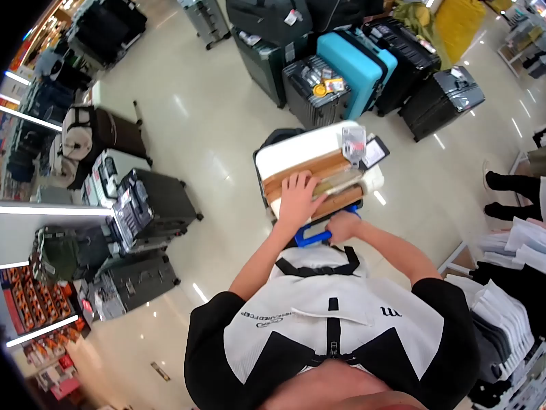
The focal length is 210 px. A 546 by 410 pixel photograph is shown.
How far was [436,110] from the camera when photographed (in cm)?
98.3

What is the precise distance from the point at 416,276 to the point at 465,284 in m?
0.960

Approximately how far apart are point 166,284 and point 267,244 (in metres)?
1.665

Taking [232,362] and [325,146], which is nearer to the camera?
[232,362]

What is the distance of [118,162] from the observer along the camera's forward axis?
53.16 inches

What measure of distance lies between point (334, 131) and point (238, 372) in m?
0.620

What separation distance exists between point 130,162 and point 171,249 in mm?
904

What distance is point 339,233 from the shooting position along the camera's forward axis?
58.9cm

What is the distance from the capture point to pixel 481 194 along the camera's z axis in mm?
1321

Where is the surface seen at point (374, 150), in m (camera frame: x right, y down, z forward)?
(0.266, -0.146, 0.496)

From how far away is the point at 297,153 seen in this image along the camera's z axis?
58.7 cm

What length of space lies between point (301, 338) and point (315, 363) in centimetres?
4.7

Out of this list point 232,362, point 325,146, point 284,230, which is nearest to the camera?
point 232,362

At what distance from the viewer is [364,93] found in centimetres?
103.7

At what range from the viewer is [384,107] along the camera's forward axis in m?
1.464

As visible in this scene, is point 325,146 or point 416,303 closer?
point 416,303

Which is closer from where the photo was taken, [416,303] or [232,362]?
[232,362]

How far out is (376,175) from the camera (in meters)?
0.566

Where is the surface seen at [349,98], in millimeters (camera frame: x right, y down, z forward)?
(438, -638, 1076)

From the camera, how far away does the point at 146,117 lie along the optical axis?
4105 millimetres

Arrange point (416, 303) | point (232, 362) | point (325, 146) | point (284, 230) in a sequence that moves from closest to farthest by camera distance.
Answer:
point (232, 362) → point (416, 303) → point (284, 230) → point (325, 146)

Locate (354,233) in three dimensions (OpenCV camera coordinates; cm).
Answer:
(22.6, 7.9, 54.6)

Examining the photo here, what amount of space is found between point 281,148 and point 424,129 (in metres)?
1.440
